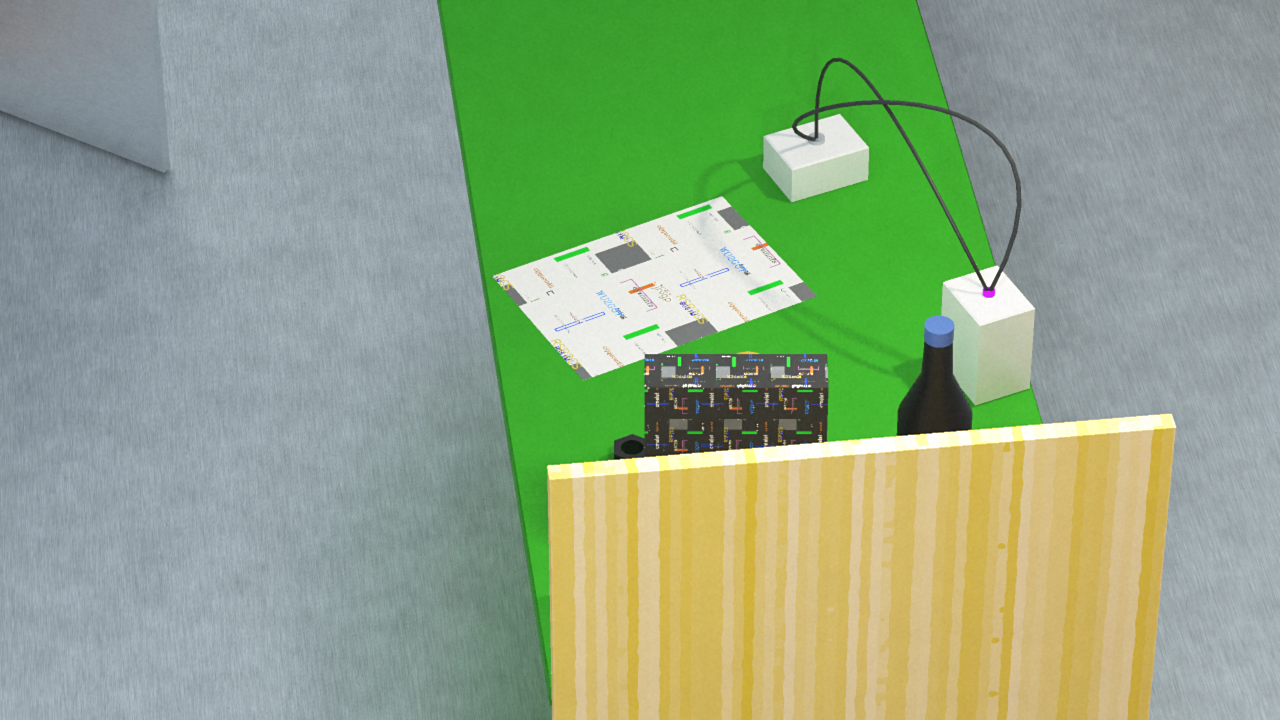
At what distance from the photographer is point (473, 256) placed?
6275mm

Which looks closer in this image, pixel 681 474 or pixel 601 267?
pixel 681 474

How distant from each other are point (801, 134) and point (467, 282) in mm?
1054

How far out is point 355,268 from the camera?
6256mm

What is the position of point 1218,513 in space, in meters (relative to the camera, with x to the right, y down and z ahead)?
(0.728, 0.193, 5.868)

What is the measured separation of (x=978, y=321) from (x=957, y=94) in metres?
1.630

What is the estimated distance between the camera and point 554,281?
5.202 metres

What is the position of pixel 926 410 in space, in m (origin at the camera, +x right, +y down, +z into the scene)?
(0.289, 0.051, 4.701)

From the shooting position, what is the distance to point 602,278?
5.206m

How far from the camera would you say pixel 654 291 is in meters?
5.188

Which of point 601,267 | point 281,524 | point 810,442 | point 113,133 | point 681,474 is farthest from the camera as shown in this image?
point 113,133

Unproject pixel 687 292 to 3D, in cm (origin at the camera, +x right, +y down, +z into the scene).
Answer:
(5.3, -7.5, 518.6)

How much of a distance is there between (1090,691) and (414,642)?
1313mm

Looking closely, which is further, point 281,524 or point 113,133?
point 113,133

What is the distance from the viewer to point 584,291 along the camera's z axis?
5188 millimetres

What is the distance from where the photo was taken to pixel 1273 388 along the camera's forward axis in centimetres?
605.8

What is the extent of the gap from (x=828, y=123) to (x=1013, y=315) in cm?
47.1

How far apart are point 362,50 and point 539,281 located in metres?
1.510

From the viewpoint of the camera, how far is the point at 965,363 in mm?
5024

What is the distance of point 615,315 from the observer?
202.95 inches

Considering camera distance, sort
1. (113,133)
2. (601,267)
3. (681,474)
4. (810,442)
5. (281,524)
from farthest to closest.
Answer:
1. (113,133)
2. (281,524)
3. (601,267)
4. (810,442)
5. (681,474)

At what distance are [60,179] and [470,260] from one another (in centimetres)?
59.7
